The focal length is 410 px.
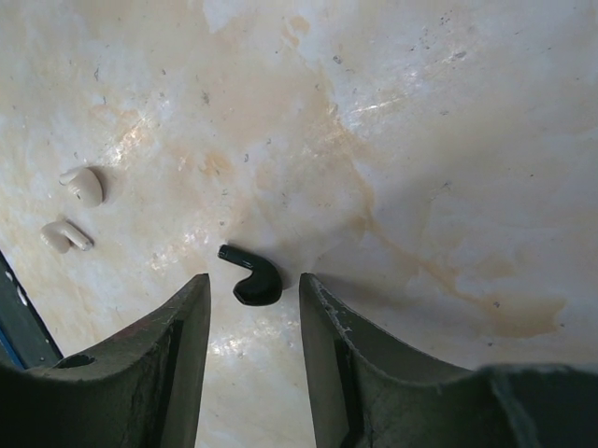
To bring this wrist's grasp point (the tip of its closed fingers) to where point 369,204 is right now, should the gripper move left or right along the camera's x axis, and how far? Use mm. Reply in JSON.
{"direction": "right", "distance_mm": 38}

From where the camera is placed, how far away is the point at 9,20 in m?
0.19

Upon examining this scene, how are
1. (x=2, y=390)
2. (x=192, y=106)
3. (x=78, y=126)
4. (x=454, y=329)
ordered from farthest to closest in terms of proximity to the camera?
(x=78, y=126)
(x=192, y=106)
(x=454, y=329)
(x=2, y=390)

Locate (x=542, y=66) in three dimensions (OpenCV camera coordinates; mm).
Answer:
(58, -37, 100)

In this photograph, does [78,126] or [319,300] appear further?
[78,126]

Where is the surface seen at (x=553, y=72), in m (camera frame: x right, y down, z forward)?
(0.060, -0.036, 0.100)

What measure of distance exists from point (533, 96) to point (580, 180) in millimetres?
24

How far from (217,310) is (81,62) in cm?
12.7

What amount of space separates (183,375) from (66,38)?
0.16 metres

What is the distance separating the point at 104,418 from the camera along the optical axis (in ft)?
0.16

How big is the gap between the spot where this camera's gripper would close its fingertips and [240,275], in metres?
0.02

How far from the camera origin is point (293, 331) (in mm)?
163

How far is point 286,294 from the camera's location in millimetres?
159

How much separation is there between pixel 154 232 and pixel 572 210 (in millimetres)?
157

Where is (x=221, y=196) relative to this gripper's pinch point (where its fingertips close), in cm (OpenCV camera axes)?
(-1.5, -3.2, 1.1)

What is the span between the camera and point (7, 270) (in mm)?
271

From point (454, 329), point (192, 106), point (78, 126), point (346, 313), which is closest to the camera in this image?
point (346, 313)

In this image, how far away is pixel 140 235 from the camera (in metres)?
0.19

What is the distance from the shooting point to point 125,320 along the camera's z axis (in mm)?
219

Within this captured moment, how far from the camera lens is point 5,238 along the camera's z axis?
259mm

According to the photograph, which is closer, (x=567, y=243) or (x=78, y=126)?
(x=567, y=243)

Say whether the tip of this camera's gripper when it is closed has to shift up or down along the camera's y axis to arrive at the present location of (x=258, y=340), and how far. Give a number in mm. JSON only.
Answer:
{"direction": "down", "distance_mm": 29}

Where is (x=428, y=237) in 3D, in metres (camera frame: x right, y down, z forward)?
(0.039, 0.004, 0.126)

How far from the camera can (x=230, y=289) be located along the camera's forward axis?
6.79 inches

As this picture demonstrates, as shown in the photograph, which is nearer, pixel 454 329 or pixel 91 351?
pixel 91 351

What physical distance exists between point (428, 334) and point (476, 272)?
1.09 inches

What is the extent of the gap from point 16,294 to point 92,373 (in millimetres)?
279
